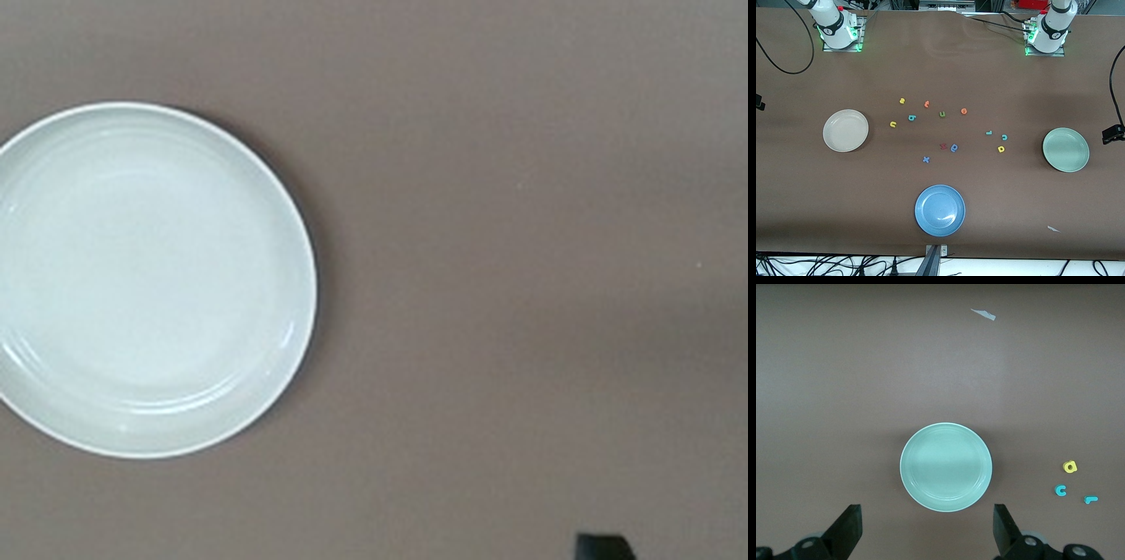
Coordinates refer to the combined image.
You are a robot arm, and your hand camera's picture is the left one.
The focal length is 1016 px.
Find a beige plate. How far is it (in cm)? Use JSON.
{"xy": [132, 280], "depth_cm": 56.1}
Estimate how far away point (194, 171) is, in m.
0.544
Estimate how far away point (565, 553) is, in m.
0.593
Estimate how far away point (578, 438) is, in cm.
57.7
